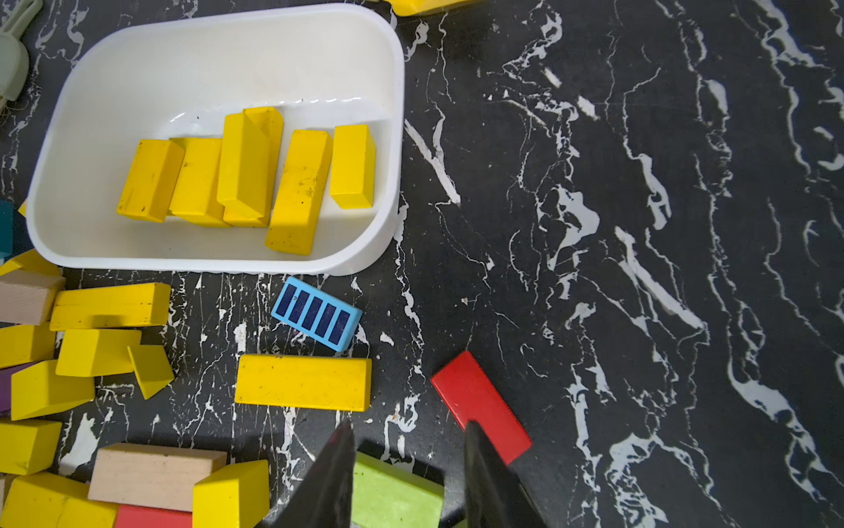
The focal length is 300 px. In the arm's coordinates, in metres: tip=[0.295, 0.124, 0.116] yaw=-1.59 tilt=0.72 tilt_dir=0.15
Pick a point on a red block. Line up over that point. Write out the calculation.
Red block: at (479, 404)
Spot straight below the gripper: (434, 391)
Gap right in the picture ≈ 0.028 m
Gap up in the picture ≈ -0.005 m
Picture right, in the arm's axes = (cos(yaw), sin(yaw)) = (cos(-1.59), sin(-1.59)) = (-0.019, -1.000)
Picture up, in the arm's axes = (-sin(yaw), cos(yaw)) = (1.000, -0.019)
Move = gap right × picture right + gap up × picture up = 0.028 × (-0.019, -1.000) + (-0.005) × (1.000, -0.019) = (-0.006, -0.028) m
New position = tip + move = (0.295, 0.124) + (-0.006, -0.028) = (0.289, 0.096) m
Length of the move = √((-0.006)² + (-0.028)²) = 0.029 m
Lined up to begin with (within 0.02 m)? 0.029 ≥ 0.02, so no
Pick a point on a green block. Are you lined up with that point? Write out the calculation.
Green block: at (395, 496)
Spot straight below the gripper: (434, 391)
Gap right in the picture ≈ -0.023 m
Gap up in the picture ≈ -0.053 m
Picture right, in the arm's axes = (cos(yaw), sin(yaw)) = (cos(-1.59), sin(-1.59)) = (-0.019, -1.000)
Picture up, in the arm's axes = (-sin(yaw), cos(yaw)) = (1.000, -0.019)
Move = gap right × picture right + gap up × picture up = -0.023 × (-0.019, -1.000) + (-0.053) × (1.000, -0.019) = (-0.053, 0.024) m
New position = tip + move = (0.295, 0.124) + (-0.053, 0.024) = (0.242, 0.148) m
Length of the move = √((-0.053)² + 0.024²) = 0.058 m
Lined up (within 0.02 m)? 0.058 ≥ 0.02, so no
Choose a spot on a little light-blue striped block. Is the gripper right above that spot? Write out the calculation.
Little light-blue striped block: at (317, 313)
Spot straight below the gripper: (434, 391)
Gap right in the picture ≈ -0.079 m
Gap up in the picture ≈ 0.045 m
Picture right, in the arm's axes = (cos(yaw), sin(yaw)) = (cos(-1.59), sin(-1.59)) = (-0.019, -1.000)
Picture up, in the arm's axes = (-sin(yaw), cos(yaw)) = (1.000, -0.019)
Move = gap right × picture right + gap up × picture up = -0.079 × (-0.019, -1.000) + 0.045 × (1.000, -0.019) = (0.047, 0.078) m
New position = tip + move = (0.295, 0.124) + (0.047, 0.078) = (0.342, 0.202) m
Length of the move = √(0.047² + 0.078²) = 0.091 m
Lined up (within 0.02 m)? 0.091 ≥ 0.02, so no
